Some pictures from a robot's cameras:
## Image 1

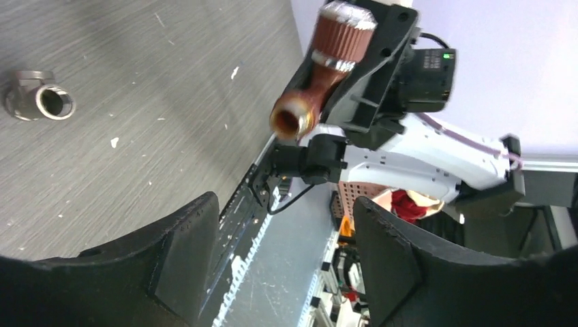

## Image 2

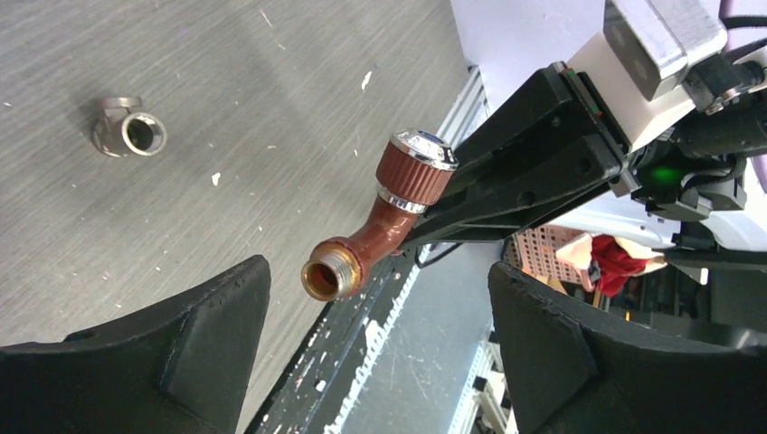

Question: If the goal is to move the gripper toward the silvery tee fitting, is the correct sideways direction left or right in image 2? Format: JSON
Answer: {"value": "left"}

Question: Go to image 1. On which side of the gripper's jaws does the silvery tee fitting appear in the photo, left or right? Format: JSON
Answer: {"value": "left"}

